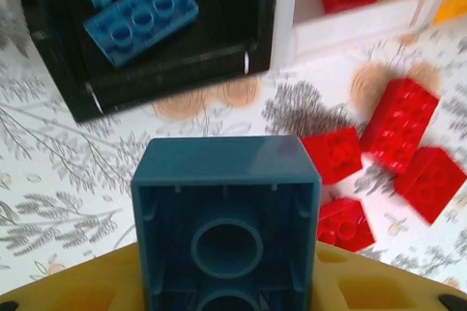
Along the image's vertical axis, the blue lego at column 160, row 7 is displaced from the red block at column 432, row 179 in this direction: up.
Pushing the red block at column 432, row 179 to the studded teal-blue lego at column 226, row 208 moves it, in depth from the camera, closer
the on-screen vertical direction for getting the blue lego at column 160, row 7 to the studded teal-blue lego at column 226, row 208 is down
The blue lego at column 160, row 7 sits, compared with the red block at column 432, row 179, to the left in the photo.
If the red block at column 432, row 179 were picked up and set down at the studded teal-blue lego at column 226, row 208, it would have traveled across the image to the left.
